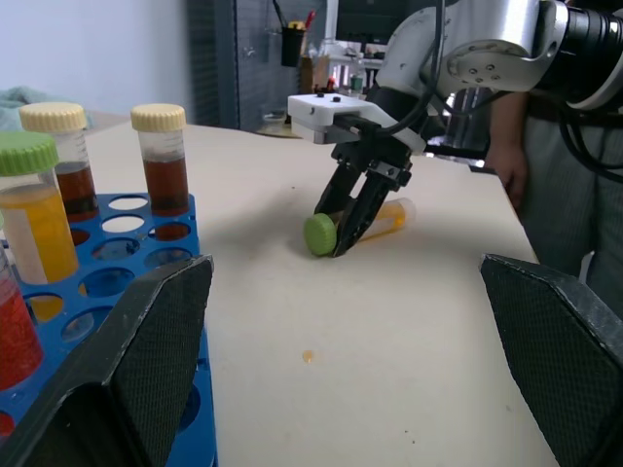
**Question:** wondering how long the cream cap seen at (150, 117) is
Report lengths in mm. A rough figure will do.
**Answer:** 33

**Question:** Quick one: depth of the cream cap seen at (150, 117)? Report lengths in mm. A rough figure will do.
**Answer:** 242

